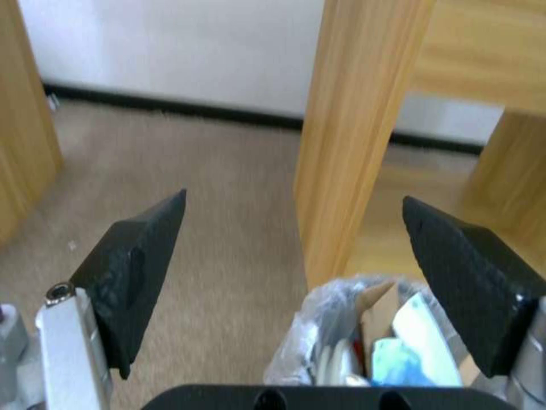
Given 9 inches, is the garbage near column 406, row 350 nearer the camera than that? no
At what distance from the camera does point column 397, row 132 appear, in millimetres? approximately 1089 millimetres
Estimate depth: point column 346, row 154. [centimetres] approximately 47 centimetres
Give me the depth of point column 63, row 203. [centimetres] approximately 72 centimetres
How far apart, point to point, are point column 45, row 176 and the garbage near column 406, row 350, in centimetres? approximately 81 centimetres
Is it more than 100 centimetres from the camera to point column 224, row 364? no
